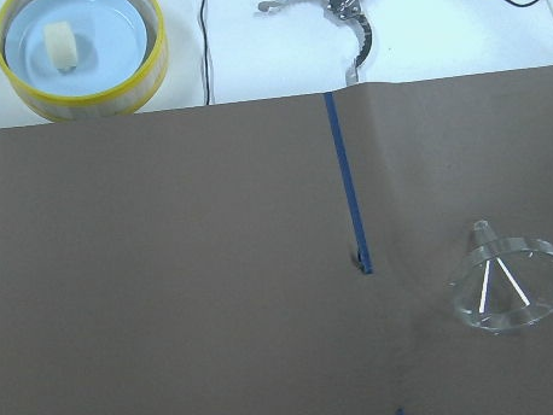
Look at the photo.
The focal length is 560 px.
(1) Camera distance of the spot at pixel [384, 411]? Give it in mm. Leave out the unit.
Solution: 551
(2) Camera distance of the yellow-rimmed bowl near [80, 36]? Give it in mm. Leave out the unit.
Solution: 714
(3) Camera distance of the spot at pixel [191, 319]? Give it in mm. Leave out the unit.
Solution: 565
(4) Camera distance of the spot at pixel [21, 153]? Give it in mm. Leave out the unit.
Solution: 608
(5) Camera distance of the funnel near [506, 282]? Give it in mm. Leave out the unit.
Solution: 609
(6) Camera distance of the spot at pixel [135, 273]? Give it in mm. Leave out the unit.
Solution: 575
